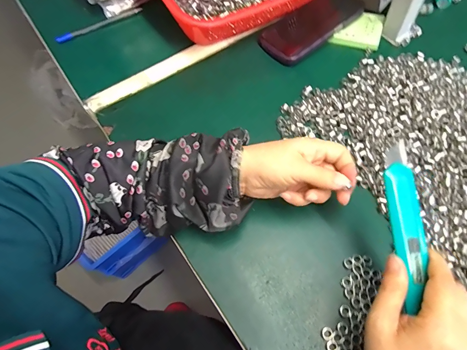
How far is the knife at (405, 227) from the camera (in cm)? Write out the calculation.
Opposite edges: (393, 146), (419, 308)
True size parallel to the image plane ≈ 13.4 cm
Size in the image = √((419 − 393)² + (308 − 146)²) = 164 px
Focal length ≈ 300 px
Distance from the camera = focal length × true size ÷ size in the image = 300 × 13.4 ÷ 164 = 24.5 cm
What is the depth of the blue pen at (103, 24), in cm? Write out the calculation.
Opposite edges: (56, 42), (142, 8)
True size parallel to the image plane ≈ 15.1 cm
Size in the image = √((142 − 56)² + (42 − 8)²) = 92 px
Distance from the camera = focal length × true size ÷ size in the image = 300 × 15.1 ÷ 92 = 49.2 cm
